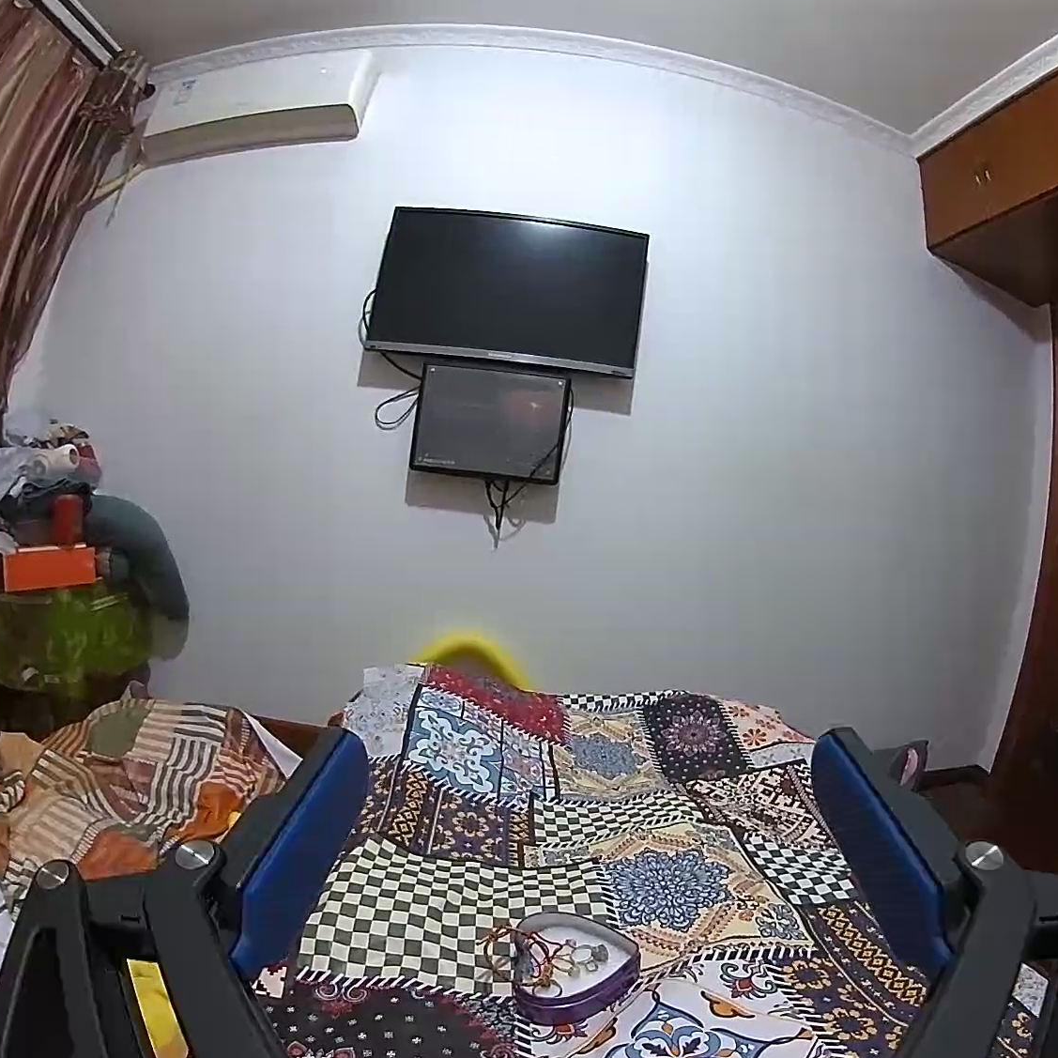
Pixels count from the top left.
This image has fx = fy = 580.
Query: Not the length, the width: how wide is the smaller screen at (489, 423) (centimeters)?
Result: About 40.2 cm.
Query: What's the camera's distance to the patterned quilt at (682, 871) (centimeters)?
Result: 51.8 cm from the camera.
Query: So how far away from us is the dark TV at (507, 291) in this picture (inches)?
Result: Approximately 54.9 in.
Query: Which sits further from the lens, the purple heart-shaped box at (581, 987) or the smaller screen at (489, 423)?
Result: The smaller screen lies farther out.
